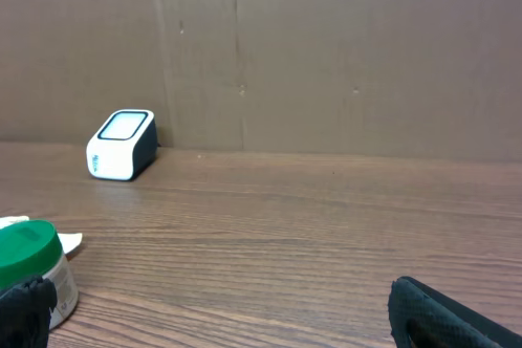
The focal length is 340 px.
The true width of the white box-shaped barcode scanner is 12.0 cm.
